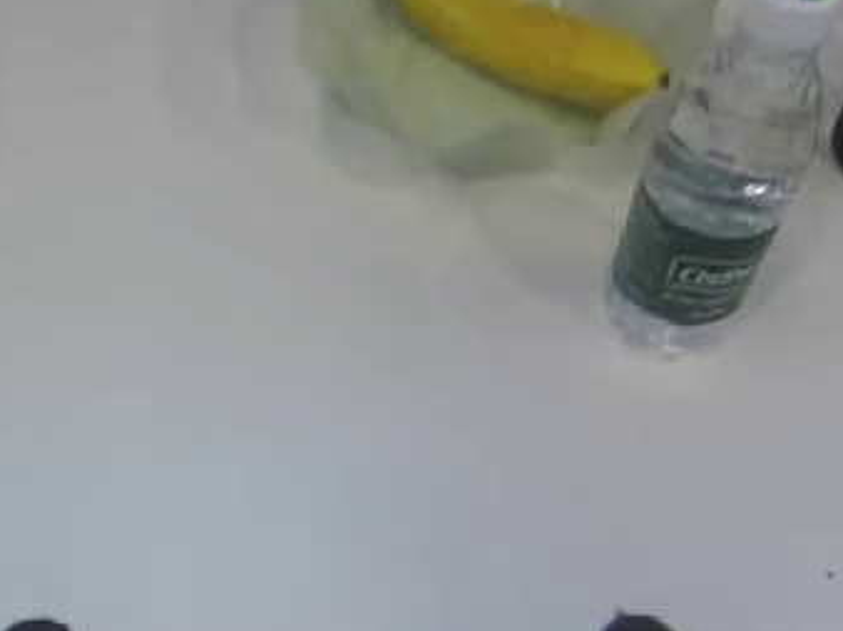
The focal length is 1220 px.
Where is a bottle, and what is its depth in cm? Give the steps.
Position in the image: (722, 190)
Edges: (671, 107), (805, 174)
Apparent span = sqrt((805 - 671)^2 + (174 - 107)^2) = 150 px
Actual span: about 5.7 cm
Depth = focal length * actual span / apparent span = 1220 * 5.7 / 150 = 46.4 cm
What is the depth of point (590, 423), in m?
0.536
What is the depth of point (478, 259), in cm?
59.3
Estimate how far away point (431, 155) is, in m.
0.631
